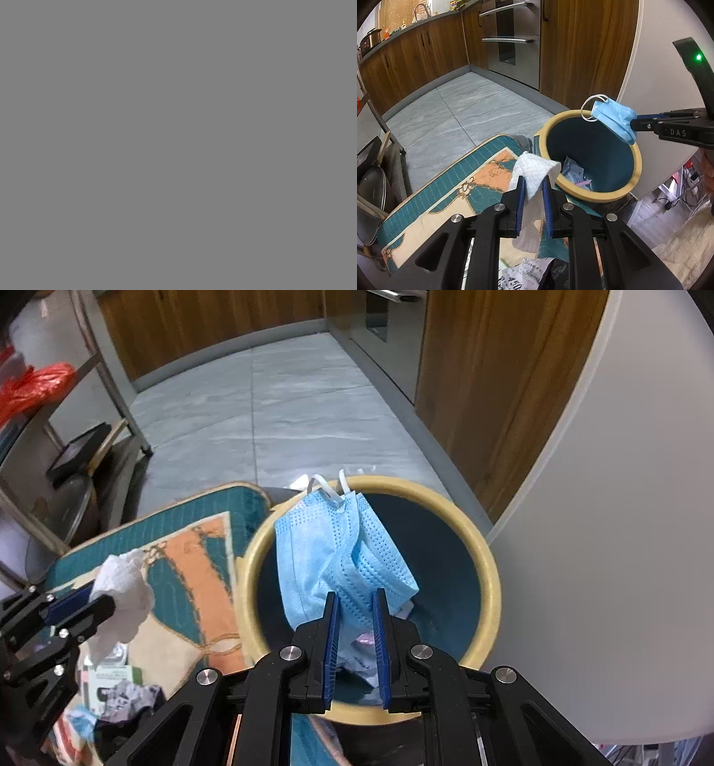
Tell me the distance from the viewpoint to the oven located at <511, 40>. Answer in a sentence.
The z-distance from the camera to the oven located at <511, 40> is 58.7 centimeters.

Which one is less deep in the scene, the crumpled white tissue located at <534, 170> or the folded blue face mask located at <614, 119>? Answer in a sentence.
Of the folded blue face mask located at <614, 119> and the crumpled white tissue located at <534, 170>, the one nearer the lens is the crumpled white tissue.

Can you tell me which is farther away, the spot at <541, 135> or the spot at <563, 138>? Answer in a sentence.
Comparing how far the spot at <541, 135> and the spot at <563, 138> are from the camera, the farther is the spot at <563, 138>.

